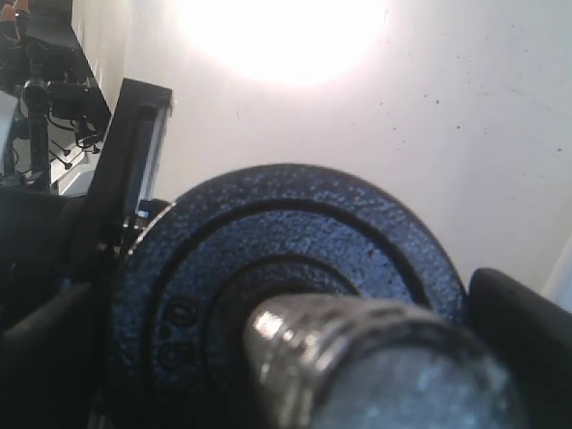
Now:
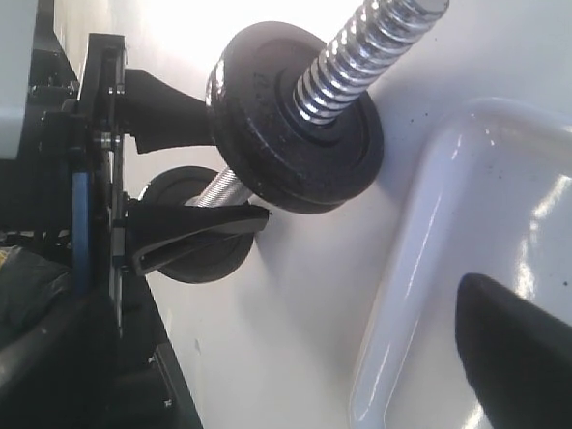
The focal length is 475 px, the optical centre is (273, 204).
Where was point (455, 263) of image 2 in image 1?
out of view
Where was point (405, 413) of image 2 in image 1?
out of view
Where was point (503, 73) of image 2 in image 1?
out of view
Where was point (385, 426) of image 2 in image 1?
out of view
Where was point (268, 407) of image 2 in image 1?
out of view
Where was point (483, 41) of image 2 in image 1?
out of view
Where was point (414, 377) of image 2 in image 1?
out of view
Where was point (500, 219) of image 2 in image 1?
out of view
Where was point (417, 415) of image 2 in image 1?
out of view
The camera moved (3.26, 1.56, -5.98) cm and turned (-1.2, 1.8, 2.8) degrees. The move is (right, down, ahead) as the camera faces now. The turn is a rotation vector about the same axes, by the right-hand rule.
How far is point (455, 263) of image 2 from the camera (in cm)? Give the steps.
Same point in image 1: out of view, so can't triangulate
Depth by eye ≈ 20.9 cm
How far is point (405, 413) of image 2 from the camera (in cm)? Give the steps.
Same point in image 1: out of view, so can't triangulate
Depth by eye ≈ 23.8 cm
